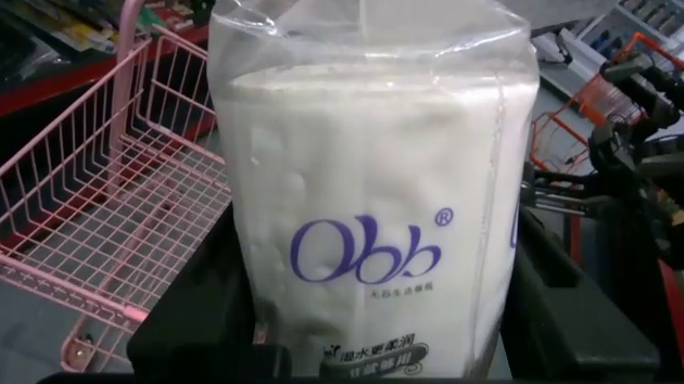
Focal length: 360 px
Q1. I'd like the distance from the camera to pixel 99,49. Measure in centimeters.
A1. Around 89.0 cm

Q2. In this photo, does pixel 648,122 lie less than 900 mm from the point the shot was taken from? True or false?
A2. False

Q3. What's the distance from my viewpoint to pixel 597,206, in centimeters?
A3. Around 129.5 cm

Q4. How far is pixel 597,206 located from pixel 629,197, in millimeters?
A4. Around 153 mm

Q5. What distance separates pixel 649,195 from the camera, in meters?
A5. Around 1.068 m

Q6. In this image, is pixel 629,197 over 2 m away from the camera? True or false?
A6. False

